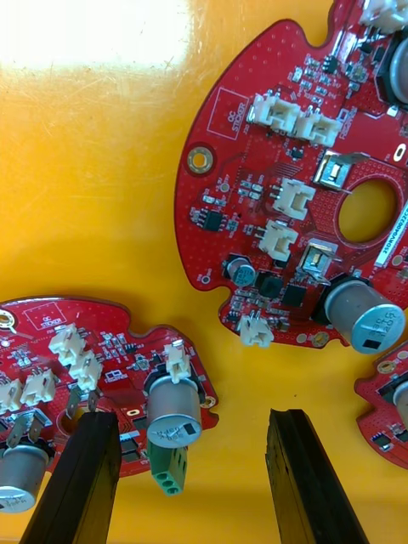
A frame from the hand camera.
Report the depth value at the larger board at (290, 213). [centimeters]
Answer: It's roughly 8 centimeters from the lens.
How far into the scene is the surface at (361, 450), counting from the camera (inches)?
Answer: Estimated at 5 inches.
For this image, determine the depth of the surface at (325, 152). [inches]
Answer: About 3 inches from the camera.
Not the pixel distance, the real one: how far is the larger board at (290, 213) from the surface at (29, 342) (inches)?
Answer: Around 3 inches.
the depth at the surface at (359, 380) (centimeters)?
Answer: The depth is 12 centimeters.
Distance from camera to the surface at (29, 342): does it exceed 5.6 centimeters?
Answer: Yes
